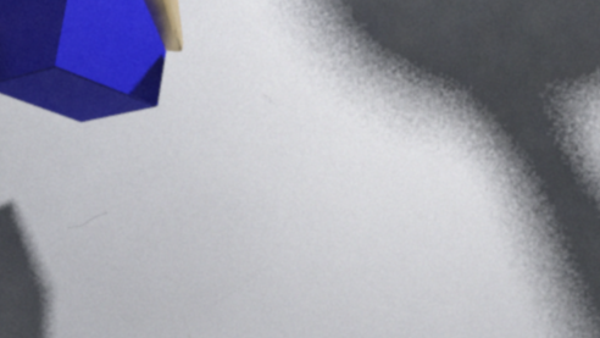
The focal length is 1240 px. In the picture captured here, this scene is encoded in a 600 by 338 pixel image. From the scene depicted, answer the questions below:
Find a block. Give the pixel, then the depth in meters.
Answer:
(75, 39), 0.436 meters

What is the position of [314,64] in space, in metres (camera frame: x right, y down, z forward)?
(0.006, -0.049, 0.575)

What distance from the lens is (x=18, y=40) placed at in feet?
1.476

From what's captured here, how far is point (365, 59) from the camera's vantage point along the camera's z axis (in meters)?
0.577

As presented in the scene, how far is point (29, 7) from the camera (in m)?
0.451

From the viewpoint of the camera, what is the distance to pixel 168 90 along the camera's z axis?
566mm

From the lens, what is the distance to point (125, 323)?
502 mm

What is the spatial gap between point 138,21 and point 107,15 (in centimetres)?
1.4

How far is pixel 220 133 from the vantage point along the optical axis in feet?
1.814

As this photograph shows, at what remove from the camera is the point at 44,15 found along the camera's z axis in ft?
1.453

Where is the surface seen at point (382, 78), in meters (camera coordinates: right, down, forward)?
(0.038, -0.042, 0.570)

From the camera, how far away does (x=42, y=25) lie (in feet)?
1.450
